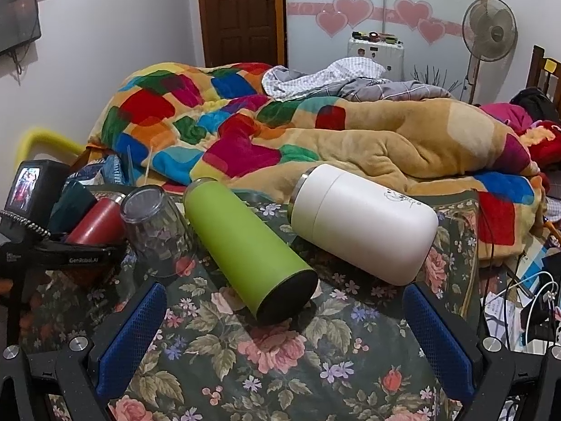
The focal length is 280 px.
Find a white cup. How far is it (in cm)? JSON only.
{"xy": [364, 223], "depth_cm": 23.7}
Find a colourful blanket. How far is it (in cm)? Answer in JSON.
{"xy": [291, 131], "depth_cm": 69.0}
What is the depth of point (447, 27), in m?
1.473
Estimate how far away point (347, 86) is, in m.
0.743
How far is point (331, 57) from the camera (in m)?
1.860
